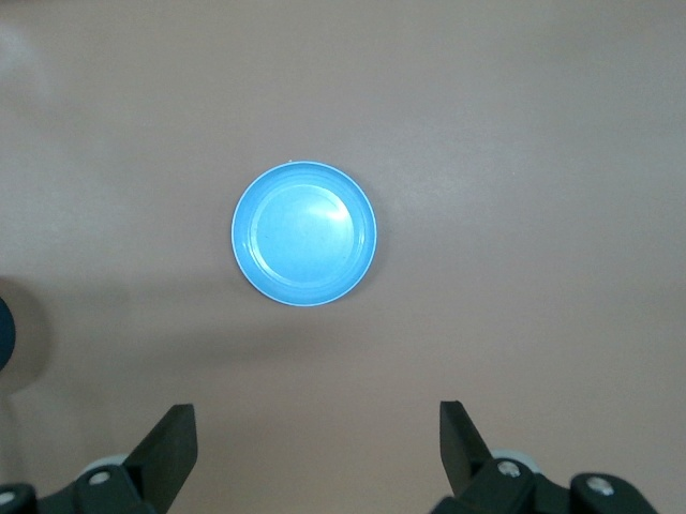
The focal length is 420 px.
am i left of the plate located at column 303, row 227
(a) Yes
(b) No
(b) No
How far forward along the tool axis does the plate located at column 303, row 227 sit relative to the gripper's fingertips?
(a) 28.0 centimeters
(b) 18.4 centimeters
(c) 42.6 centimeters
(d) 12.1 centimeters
(c) 42.6 centimeters
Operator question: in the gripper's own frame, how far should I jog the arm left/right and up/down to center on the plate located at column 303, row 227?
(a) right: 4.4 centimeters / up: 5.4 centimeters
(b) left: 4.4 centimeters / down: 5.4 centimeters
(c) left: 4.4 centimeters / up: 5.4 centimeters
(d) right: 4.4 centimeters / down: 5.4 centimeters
(c) left: 4.4 centimeters / up: 5.4 centimeters
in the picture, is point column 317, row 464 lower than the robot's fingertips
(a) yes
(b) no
(a) yes
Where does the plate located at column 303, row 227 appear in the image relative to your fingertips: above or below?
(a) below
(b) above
(b) above
